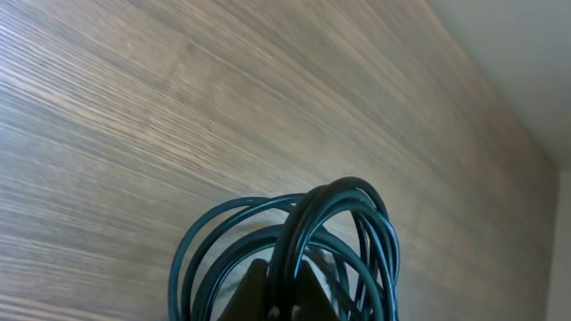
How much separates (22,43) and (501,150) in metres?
0.734

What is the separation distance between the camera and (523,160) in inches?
27.41

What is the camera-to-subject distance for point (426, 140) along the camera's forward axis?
48.1cm

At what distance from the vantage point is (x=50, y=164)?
0.215m

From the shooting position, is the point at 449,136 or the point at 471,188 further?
the point at 471,188

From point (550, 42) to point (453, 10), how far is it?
161 mm

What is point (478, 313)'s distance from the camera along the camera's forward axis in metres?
0.557

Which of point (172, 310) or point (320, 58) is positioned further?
point (320, 58)

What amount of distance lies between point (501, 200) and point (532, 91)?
218 mm

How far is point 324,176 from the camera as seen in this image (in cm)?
36.0

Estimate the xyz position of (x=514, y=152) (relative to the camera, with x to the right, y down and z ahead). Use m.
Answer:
(0.478, -0.017, 0.669)

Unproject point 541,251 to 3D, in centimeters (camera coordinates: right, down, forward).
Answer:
(59.4, 21.0, 74.2)

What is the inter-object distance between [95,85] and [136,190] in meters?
0.083

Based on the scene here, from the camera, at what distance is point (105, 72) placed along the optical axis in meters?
0.237

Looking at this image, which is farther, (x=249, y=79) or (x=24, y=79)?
(x=249, y=79)

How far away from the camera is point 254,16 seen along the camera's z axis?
1.030 feet

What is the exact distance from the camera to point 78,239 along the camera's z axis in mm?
224
